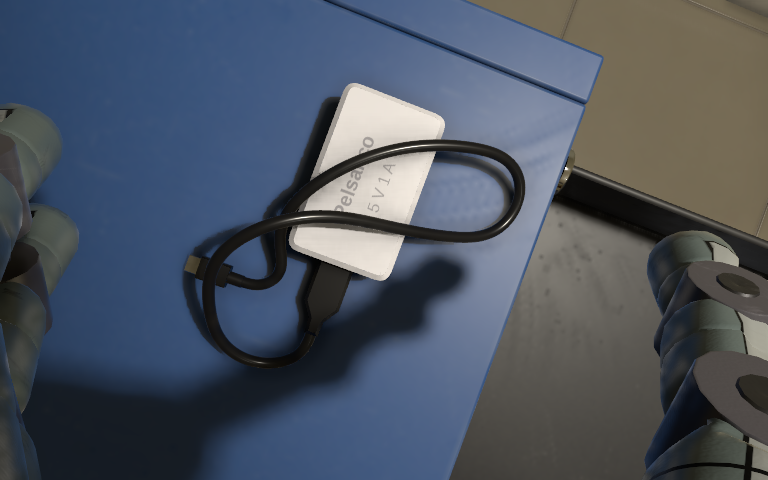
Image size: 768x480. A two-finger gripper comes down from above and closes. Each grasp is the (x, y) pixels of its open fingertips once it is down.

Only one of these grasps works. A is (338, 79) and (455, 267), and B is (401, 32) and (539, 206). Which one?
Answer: A

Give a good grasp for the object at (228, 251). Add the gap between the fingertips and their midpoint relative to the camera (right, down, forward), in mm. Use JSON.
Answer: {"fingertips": [[278, 149], [416, 289]], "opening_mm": 74, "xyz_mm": [-14, -7, 212]}

